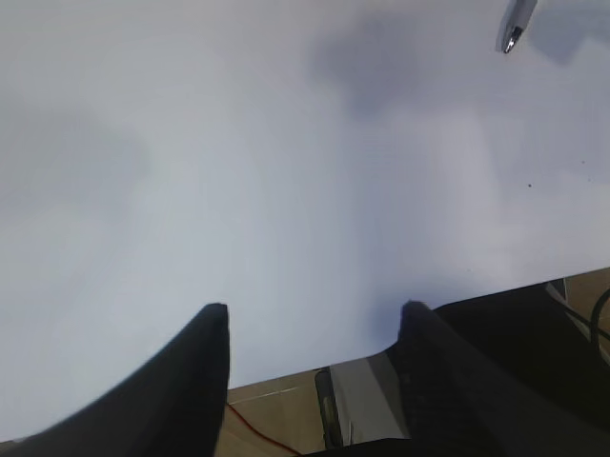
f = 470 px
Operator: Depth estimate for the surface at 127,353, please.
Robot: 0.324 m.
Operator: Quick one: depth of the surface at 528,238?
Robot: 0.331 m.
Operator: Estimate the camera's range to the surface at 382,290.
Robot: 0.329 m.
